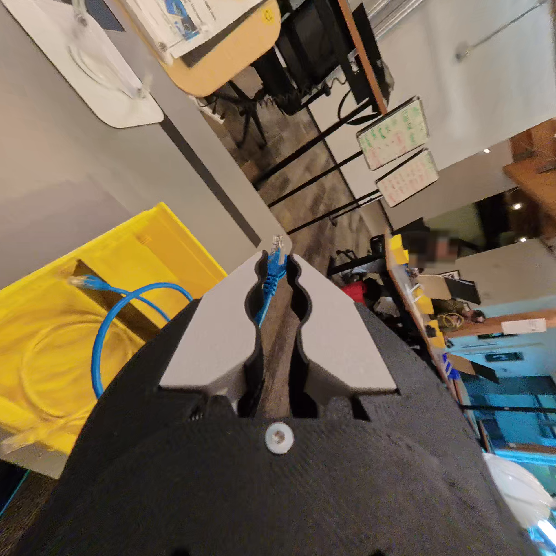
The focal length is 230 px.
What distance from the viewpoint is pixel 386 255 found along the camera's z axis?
219.1 cm

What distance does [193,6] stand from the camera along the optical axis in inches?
14.92

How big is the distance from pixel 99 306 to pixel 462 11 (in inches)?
193.38

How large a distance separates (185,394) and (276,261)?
93mm

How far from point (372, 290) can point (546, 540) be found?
2704mm

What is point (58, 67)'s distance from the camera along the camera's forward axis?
0.402 metres

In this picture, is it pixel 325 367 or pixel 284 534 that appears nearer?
pixel 284 534

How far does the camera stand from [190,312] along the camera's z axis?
0.088m

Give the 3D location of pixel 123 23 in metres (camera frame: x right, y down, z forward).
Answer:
(-0.364, -0.600, 0.549)

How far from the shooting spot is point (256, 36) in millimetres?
422

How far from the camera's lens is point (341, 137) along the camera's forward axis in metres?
4.112

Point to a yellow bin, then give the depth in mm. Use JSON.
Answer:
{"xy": [89, 303], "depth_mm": 339}

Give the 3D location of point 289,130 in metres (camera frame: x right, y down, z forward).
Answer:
(0.153, -1.974, 3.121)

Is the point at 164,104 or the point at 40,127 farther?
the point at 164,104

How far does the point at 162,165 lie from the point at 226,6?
11.63 inches

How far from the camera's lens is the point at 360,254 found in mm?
4080

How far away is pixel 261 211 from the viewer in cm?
76.9

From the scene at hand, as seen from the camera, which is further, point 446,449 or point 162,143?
point 162,143

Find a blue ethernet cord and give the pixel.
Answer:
(274, 271)
